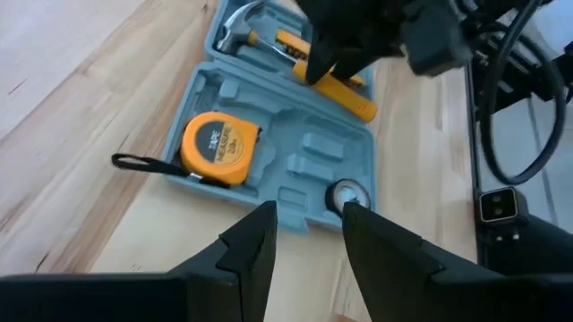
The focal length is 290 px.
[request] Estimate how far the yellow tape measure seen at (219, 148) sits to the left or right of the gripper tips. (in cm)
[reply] Left by 7 centimetres
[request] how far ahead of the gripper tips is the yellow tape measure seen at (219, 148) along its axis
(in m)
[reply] Approximately 0.13 metres
